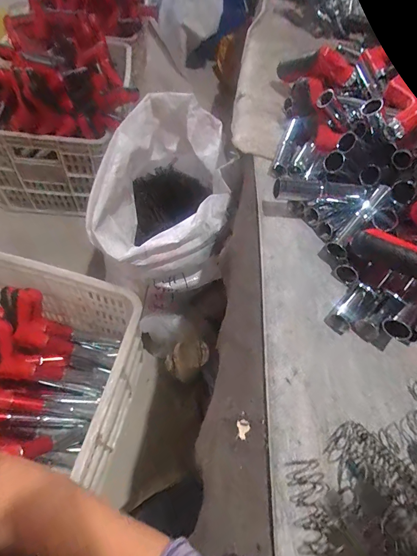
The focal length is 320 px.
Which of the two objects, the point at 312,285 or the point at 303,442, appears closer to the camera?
the point at 303,442

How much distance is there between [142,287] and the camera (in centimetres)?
72.8

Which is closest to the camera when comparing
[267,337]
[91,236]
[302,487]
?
[302,487]

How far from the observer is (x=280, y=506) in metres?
0.29

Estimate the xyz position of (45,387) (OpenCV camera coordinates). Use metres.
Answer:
(-0.369, 0.248, 0.724)

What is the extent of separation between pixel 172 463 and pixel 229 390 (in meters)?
0.65

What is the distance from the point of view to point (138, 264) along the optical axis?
1.977ft

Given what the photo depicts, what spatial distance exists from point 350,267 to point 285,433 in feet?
0.71

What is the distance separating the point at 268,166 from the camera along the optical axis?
1.672 ft

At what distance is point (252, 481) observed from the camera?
295mm

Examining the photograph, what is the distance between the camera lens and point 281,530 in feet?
0.91

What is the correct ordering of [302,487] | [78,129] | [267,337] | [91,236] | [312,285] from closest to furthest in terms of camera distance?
[302,487]
[267,337]
[312,285]
[91,236]
[78,129]

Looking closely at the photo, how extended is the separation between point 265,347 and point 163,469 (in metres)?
0.67

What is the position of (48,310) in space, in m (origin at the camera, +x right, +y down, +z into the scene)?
(-0.416, 0.085, 0.834)

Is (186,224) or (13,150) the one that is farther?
(13,150)

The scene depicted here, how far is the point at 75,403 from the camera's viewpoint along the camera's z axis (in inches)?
28.92

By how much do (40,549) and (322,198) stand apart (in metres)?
0.48

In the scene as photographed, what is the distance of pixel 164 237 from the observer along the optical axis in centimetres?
60.0

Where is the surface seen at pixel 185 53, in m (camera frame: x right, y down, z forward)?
(-0.110, -1.068, 1.527)

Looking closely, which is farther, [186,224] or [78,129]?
[78,129]

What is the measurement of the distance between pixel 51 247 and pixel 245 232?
3.642 ft

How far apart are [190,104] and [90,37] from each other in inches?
28.20

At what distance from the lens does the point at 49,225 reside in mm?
1235
